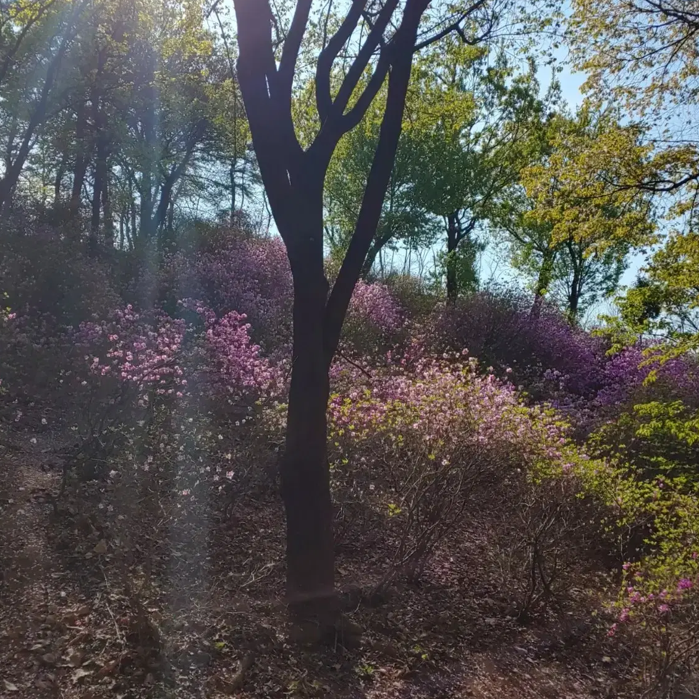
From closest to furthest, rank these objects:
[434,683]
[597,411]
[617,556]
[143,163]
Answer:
[434,683], [617,556], [597,411], [143,163]

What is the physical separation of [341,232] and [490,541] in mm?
14884

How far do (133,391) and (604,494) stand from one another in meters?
4.96

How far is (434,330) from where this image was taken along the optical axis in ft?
38.7

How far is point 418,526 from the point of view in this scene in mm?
4348

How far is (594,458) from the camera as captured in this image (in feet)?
23.4

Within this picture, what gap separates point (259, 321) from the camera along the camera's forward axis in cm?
1004

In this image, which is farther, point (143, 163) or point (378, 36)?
point (143, 163)

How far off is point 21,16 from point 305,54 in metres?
3.95

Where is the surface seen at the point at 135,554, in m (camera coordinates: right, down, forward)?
(-1.57, 1.50, 3.99)

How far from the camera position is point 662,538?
5.34 meters

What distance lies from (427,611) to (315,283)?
106 inches

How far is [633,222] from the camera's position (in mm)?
6060

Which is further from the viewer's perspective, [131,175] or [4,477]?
[131,175]

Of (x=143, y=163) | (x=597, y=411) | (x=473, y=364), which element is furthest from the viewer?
(x=143, y=163)

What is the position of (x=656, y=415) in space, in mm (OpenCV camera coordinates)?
(3556, 759, 6374)

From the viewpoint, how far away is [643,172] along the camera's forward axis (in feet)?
19.4

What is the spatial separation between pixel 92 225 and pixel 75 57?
11.9 ft

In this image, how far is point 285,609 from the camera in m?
3.64

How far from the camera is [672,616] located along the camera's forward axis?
3575 millimetres

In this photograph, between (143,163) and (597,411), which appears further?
(143,163)

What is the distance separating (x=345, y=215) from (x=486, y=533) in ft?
42.7

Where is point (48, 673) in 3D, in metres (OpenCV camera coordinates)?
(-1.52, 1.63, 2.74)
